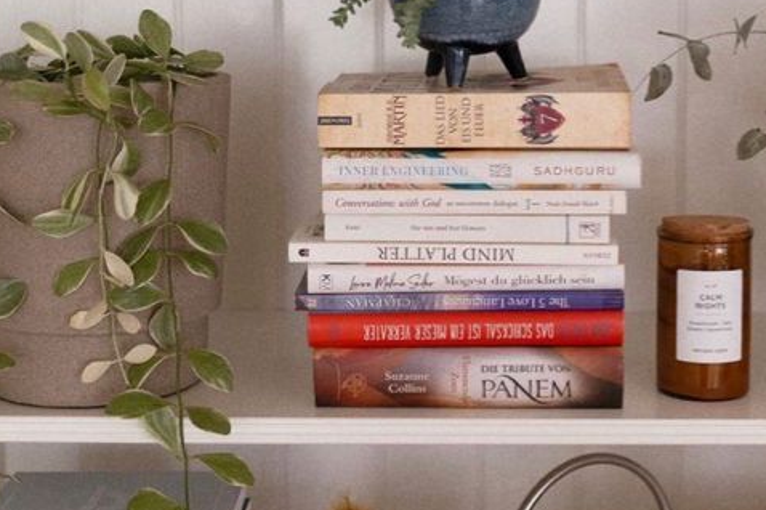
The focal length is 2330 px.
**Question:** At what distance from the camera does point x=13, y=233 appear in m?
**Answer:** approx. 1.51m

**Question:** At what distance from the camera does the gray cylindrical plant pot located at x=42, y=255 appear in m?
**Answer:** approx. 1.51m

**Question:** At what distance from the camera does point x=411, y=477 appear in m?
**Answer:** approx. 1.82m

